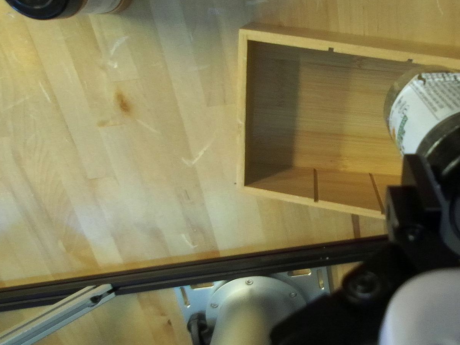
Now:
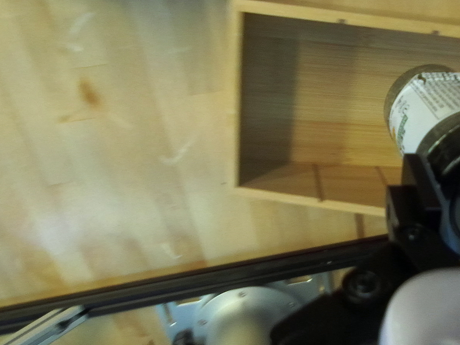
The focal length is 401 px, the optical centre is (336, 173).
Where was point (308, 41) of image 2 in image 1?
[308, 62]
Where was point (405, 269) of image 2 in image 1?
on the gripper
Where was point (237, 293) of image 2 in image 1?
[245, 281]
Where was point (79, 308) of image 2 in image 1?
[108, 286]
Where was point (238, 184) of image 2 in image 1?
[245, 184]
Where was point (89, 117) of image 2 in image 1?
[122, 123]
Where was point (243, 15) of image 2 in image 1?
[248, 42]
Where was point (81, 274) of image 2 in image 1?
[112, 257]
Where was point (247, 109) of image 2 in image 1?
[255, 120]
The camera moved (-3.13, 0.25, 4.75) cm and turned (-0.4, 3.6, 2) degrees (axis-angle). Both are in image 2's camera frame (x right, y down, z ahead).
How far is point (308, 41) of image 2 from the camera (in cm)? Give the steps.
Match in image 1: (308, 62)
Lens distortion: small
Without the rotation = (308, 62) rotated by (0.4, -3.6, -2) degrees = (279, 60)
Shift in x = 279 - 308 = -29 px
Pixels from centre = 279 - 336 = -57 px
Depth = (focal length * move right - pixels from centre * move ahead) / shift = (401 * (-3.13) - (-57) * 4.75) / (-29) = (-1255.13 - (-270.75)) / (-29) = -984.38 / (-29) = 33.9 cm
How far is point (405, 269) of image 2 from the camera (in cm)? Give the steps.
Match in image 1: it moves with the camera, so can't triangulate
Estimated depth ≈ 11.3 cm
